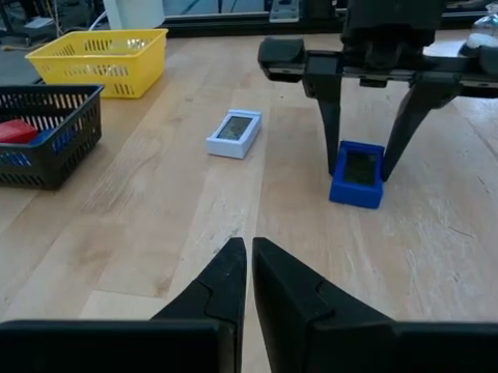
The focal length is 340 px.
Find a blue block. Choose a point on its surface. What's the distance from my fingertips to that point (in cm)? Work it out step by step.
Where the fingertips would meet: pixel (245, 249), depth ≈ 11.0 cm
Blue block: pixel (355, 191), depth ≈ 23.8 cm
Ahead = object depth - fingertip depth = 23.8 - 11.0 = 12.8 cm
Right of the fingertips ≈ 9.0 cm
Down from the fingertips ≈ -1.9 cm
Distance = √(ahead² + right² + down²) = √(12.8² + 9.0² + (-1.9)²) = 15.8 cm
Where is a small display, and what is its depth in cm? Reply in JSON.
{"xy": [233, 130], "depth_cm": 31.6}
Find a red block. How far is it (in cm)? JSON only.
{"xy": [11, 133], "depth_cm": 31.1}
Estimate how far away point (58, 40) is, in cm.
45.8
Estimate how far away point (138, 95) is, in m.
0.42
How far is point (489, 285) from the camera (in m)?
0.19
